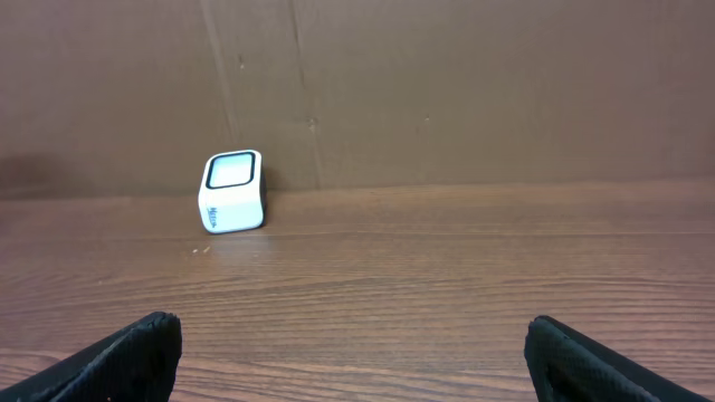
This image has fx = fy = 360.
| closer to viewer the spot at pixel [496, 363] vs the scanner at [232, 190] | spot at pixel [496, 363] |
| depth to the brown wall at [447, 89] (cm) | 55.4 |
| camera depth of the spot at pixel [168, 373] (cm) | 9.0 |
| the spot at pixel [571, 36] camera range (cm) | 49.8 |
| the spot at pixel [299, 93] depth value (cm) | 59.1 |
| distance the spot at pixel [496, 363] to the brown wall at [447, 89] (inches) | 15.8 |
